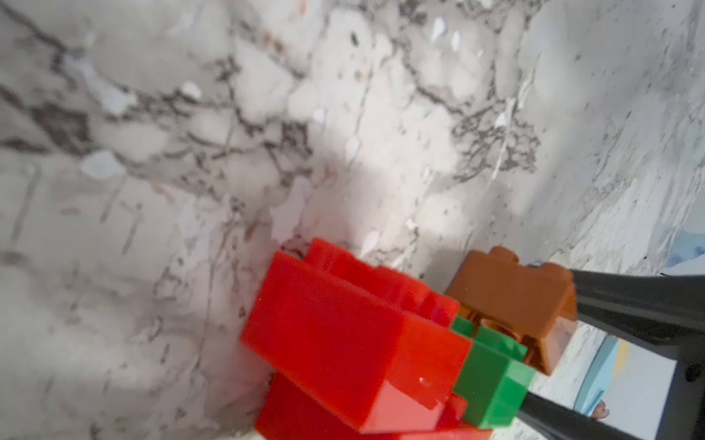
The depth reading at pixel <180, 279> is 71 mm.
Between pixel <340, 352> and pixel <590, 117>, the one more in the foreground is pixel <340, 352>.
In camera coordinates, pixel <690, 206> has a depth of 607 mm.
